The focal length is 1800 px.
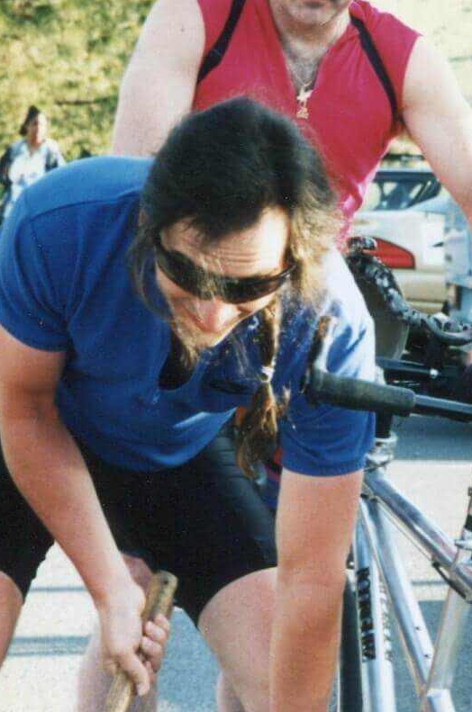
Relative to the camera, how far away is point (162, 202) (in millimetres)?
2554

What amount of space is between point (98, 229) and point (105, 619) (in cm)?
61

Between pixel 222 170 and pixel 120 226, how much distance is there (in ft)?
1.12

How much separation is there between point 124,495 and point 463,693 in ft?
7.76

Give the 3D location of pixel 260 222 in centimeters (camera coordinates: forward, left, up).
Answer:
(251, -3, 18)

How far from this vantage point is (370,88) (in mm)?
3516

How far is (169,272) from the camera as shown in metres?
2.58

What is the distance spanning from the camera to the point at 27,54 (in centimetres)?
3303

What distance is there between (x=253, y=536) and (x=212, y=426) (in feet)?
0.72

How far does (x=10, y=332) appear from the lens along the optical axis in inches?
112

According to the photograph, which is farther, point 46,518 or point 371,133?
point 371,133

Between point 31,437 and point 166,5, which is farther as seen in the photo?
point 166,5

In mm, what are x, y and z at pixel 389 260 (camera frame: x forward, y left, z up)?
(13807, -1173, 725)

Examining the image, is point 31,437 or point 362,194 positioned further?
point 362,194

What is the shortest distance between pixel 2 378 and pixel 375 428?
62 centimetres

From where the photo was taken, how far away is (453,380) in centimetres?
270

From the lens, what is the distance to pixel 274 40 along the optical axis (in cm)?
353

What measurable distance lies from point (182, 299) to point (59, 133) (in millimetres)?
35974

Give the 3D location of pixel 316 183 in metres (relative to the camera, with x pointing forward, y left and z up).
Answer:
(2.61, -0.12, 0.25)

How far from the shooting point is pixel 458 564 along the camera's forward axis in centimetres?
286

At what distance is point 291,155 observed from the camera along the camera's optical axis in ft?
8.43

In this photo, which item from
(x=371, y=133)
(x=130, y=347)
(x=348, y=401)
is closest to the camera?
(x=348, y=401)

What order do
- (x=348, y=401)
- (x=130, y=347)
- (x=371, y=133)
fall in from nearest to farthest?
(x=348, y=401) < (x=130, y=347) < (x=371, y=133)
